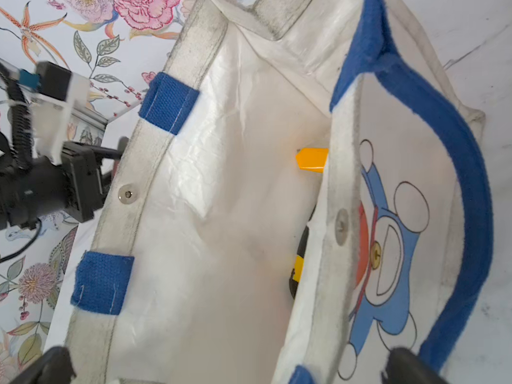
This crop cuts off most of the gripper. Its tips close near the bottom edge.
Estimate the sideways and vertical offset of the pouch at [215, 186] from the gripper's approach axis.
12 mm left, 43 mm down
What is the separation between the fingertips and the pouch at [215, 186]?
approximately 201 mm
